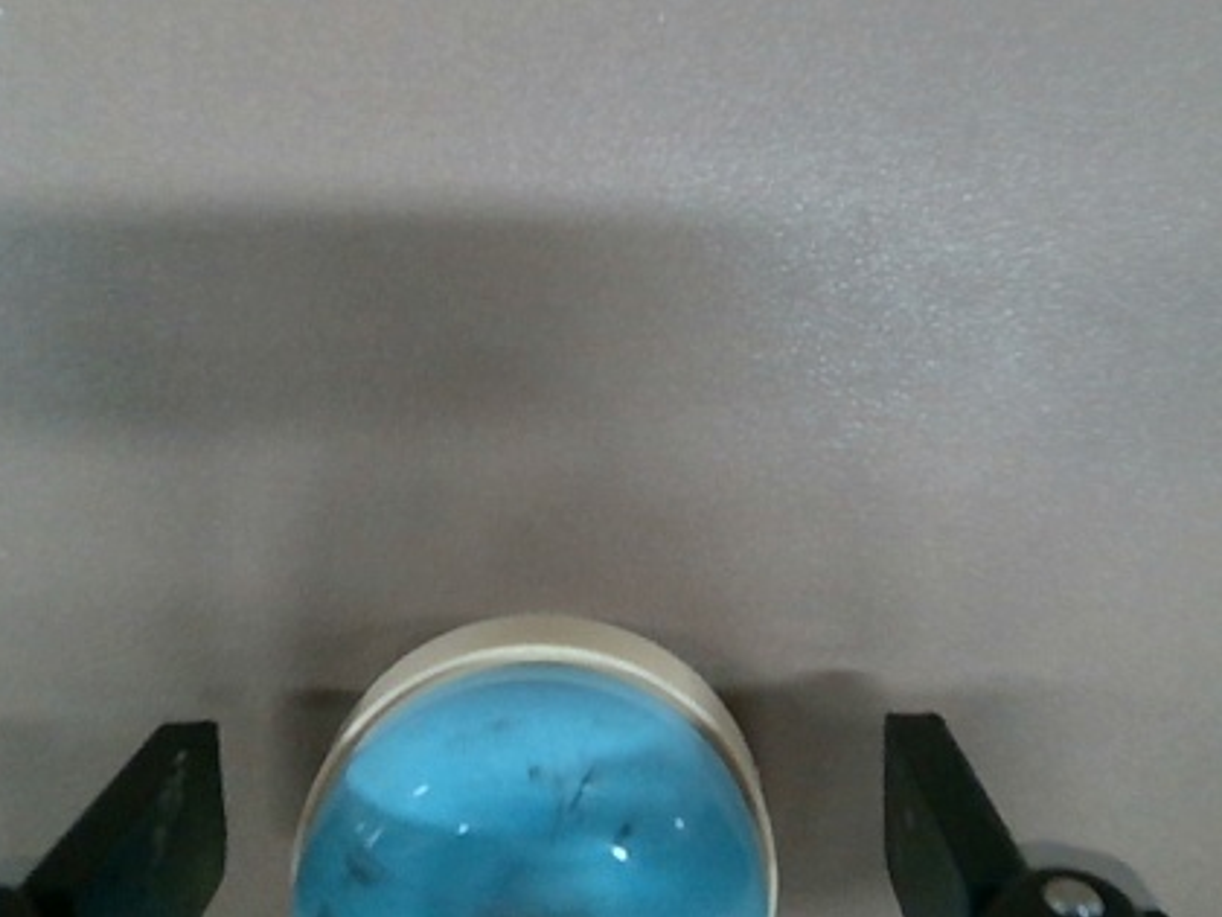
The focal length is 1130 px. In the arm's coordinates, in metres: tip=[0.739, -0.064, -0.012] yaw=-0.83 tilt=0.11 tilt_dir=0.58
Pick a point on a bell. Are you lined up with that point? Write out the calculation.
Bell: at (528, 836)
Spot straight below the gripper: (552, 737)
Offset right in the image ~ -0.002 m
Offset up in the image ~ 0.004 m
Image right, in the arm's axes = (cos(yaw), sin(yaw)) = (cos(-0.83), sin(-0.83)) = (0.675, -0.738)
Image up, in the arm's axes = (-sin(yaw), cos(yaw)) = (0.738, 0.675)
Move = offset right * image right + offset up * image up = -0.002 * (0.675, -0.738) + 0.004 * (0.738, 0.675) = (0.002, 0.004) m
Target = tip + move = (0.739, -0.064) + (0.002, 0.004) = (0.741, -0.060) m
Length of the move = sqrt(0.002**2 + 0.004**2) = 0.004 m
Lined up (within 0.02 m)? 0.004 < 0.02, so yes
